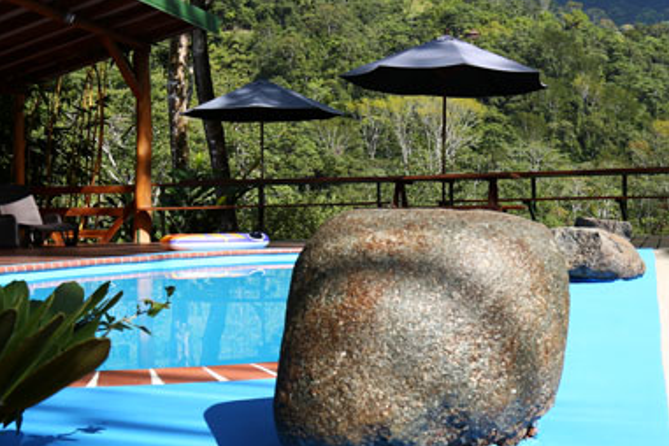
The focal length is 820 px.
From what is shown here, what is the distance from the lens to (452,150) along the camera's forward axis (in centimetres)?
3483

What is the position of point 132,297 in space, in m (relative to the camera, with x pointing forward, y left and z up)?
(6.63, 1.61, -0.59)

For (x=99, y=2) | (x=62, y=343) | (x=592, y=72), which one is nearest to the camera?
(x=62, y=343)

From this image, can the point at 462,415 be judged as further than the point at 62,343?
Yes

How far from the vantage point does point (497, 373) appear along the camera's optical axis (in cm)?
222

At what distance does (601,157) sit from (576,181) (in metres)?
1.67

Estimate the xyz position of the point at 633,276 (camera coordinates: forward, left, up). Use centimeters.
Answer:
(575, -212, -38)

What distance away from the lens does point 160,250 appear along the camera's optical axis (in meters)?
8.27

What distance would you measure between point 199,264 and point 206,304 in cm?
146

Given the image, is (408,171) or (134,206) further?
(408,171)

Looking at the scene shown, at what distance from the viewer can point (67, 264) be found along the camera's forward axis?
6.97m

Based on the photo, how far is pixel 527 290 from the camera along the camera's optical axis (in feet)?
7.61

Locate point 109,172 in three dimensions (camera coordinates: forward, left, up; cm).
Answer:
(2115, 574, 129)

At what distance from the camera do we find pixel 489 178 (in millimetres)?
8308

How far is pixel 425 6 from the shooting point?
40.2m

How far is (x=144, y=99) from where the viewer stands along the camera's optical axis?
9.23 m

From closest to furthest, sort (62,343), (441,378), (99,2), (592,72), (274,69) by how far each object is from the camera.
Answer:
(62,343) → (441,378) → (99,2) → (274,69) → (592,72)

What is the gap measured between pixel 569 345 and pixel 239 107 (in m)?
6.95

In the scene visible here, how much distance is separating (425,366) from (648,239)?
24.1ft

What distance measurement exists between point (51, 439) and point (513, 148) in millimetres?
34213

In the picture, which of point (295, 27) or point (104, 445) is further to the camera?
point (295, 27)

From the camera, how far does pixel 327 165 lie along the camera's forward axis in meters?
28.1

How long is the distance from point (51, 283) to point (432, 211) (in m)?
5.13
